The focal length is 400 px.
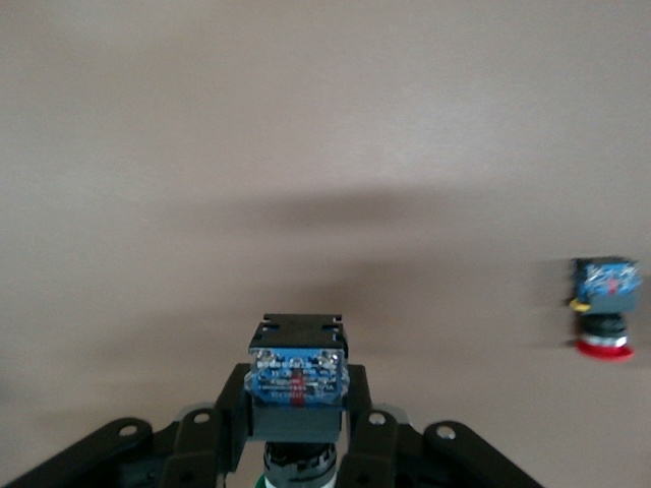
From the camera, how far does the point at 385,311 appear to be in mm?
348

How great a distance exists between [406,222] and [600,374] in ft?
0.69

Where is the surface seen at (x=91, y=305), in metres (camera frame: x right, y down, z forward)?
(-0.236, 0.060, 0.388)

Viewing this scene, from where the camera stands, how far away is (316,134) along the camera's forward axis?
1.076 ft

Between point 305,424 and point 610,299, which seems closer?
point 305,424

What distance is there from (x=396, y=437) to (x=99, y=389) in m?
0.41

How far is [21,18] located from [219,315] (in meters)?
0.31

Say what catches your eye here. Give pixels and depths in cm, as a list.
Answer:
- red-capped button (601, 304): 29.5 cm

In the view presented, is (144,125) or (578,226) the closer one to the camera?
(578,226)

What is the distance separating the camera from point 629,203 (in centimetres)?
30.5

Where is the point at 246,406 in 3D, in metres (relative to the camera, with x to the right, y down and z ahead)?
(-0.029, 0.058, 0.142)

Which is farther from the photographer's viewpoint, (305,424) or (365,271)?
(365,271)

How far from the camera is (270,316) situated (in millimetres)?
158

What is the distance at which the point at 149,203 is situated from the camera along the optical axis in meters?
0.36

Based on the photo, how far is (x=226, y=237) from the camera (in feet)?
1.17

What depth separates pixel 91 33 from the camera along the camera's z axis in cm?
33.7

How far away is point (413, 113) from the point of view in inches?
12.38

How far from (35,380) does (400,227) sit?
1.356 ft
